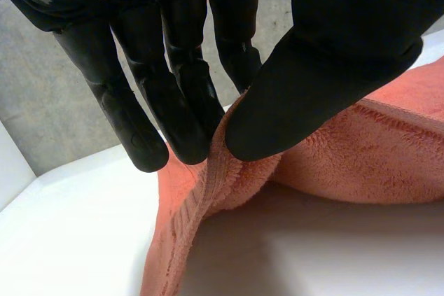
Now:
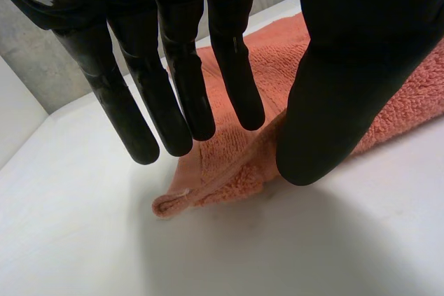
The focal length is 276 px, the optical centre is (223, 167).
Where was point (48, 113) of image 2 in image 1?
[36, 175]
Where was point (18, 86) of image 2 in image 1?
[11, 149]
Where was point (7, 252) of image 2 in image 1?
out of view
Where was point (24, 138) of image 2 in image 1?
[5, 202]
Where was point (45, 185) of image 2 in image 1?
[11, 267]
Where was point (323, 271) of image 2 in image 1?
out of view
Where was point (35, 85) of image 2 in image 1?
[28, 148]
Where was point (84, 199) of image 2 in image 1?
[45, 293]
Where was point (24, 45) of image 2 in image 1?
[26, 113]
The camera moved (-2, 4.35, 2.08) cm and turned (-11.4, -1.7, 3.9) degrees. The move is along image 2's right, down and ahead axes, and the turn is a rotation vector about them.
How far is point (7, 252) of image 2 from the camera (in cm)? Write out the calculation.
Match in image 1: out of view, so can't triangulate
Depth by eye ≈ 22.5 cm
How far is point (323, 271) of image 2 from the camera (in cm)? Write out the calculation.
Match in image 1: out of view, so can't triangulate
Depth by eye ≈ 12.9 cm
